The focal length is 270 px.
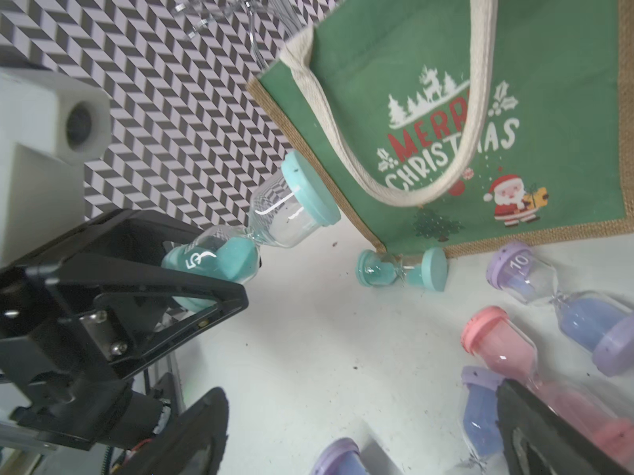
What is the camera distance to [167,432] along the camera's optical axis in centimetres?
7.9

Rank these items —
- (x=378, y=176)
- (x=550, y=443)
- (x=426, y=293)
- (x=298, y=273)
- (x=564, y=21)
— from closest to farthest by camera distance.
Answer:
(x=550, y=443) → (x=564, y=21) → (x=378, y=176) → (x=426, y=293) → (x=298, y=273)

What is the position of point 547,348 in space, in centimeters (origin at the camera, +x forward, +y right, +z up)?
(18.5, 17.8, -8.0)

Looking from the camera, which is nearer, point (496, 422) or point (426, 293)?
point (496, 422)

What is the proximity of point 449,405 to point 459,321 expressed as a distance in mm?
72

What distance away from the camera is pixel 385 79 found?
0.190 m

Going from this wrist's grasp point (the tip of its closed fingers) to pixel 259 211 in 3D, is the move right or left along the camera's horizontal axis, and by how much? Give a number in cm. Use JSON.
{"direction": "left", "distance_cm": 4.5}

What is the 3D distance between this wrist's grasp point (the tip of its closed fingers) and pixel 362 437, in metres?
0.175

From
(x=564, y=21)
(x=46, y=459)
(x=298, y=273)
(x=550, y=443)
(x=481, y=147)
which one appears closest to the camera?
(x=550, y=443)

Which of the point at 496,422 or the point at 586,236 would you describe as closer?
the point at 496,422

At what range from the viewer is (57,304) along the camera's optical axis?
0.429ft

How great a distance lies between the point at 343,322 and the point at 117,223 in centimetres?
24.5

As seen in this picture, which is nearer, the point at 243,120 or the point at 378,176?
the point at 378,176

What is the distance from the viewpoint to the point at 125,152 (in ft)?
1.971

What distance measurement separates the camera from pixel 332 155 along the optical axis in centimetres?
25.3

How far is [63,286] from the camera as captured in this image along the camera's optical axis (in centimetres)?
12.9

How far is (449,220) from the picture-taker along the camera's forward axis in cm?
26.3

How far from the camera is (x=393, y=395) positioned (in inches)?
9.09

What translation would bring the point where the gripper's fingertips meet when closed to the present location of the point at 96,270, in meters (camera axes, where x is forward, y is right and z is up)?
(0.045, -0.119, 0.040)

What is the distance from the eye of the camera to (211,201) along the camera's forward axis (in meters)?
0.700

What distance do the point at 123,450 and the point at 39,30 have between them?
70.6cm

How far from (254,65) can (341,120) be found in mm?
575

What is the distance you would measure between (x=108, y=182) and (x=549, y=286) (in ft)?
2.449

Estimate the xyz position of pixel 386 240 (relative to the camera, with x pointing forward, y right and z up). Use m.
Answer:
(0.325, 0.089, -0.004)

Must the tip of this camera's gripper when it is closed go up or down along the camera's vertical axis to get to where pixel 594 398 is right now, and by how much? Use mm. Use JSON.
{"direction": "down", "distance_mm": 35}

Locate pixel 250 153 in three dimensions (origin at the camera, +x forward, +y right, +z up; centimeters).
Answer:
(72.1, -16.9, 20.3)

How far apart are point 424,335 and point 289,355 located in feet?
0.591
